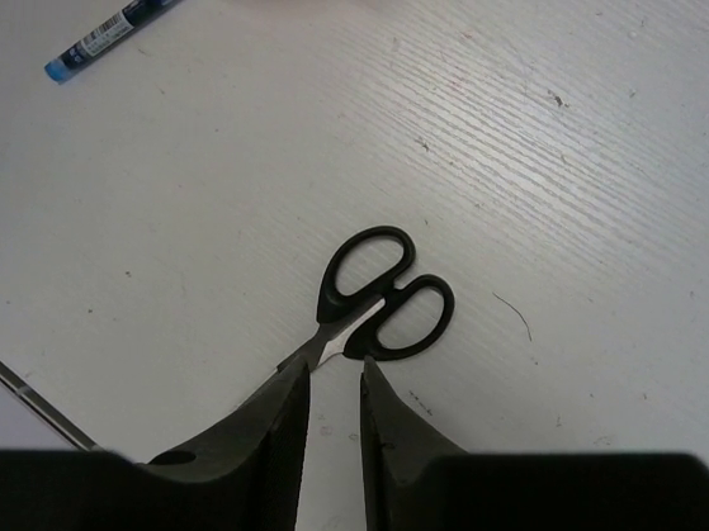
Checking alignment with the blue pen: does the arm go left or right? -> Left!
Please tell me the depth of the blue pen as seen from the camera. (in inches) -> 10.4 inches or so.
